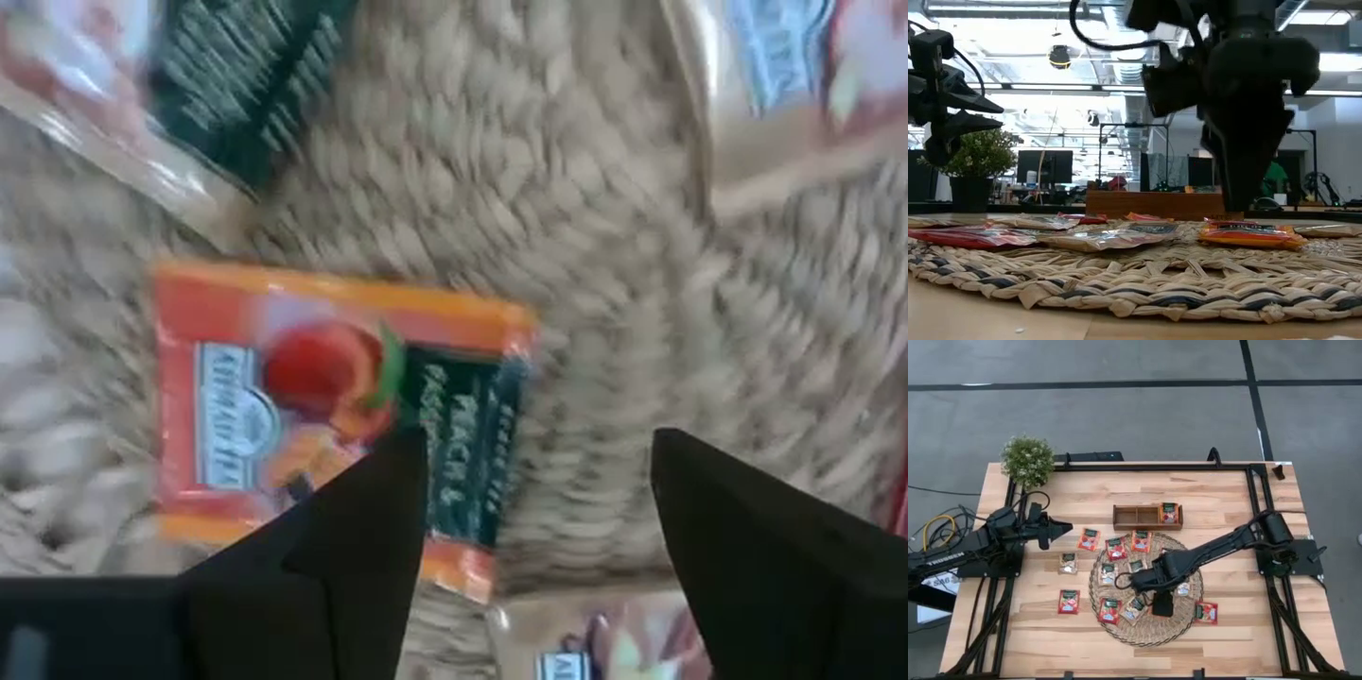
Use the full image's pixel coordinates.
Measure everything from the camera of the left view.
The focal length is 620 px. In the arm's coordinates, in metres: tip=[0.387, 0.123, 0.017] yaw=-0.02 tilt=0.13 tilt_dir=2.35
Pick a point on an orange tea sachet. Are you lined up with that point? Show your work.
Orange tea sachet: pixel (339, 425)
Spot straight below the gripper: (541, 412)
Gap right in the image ≈ -0.042 m
Gap up in the image ≈ -0.003 m
Image right, in the arm's axes = (cos(yaw), sin(yaw)) = (cos(-0.02), sin(-0.02)) = (1.000, -0.020)
Image up, in the arm's axes = (-sin(yaw), cos(yaw)) = (0.020, 1.000)
Move = gap right × image right + gap up × image up = -0.042 × (1.000, -0.020) + (-0.003) × (0.020, 1.000) = (-0.042, -0.002) m
New position = tip + move = (0.387, 0.123) + (-0.042, -0.002) = (0.345, 0.121) m
Length of the move = √((-0.042)² + (-0.002)²) = 0.042 m
Lined up (within 0.02 m)? 0.042 ≥ 0.02, so no
